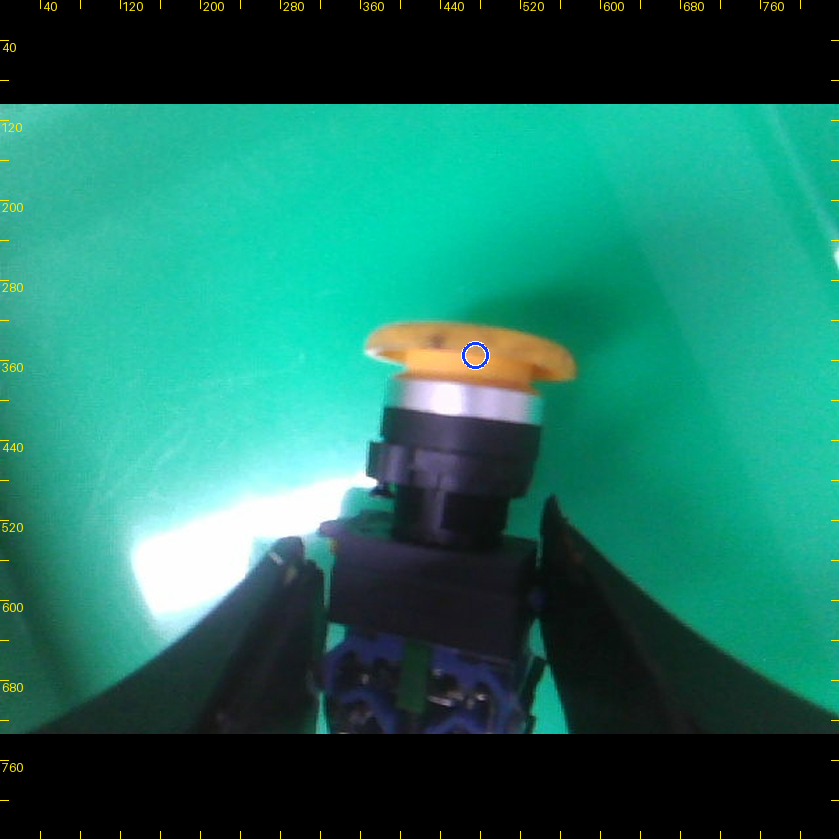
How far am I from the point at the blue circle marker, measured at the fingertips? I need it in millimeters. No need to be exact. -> about 42mm
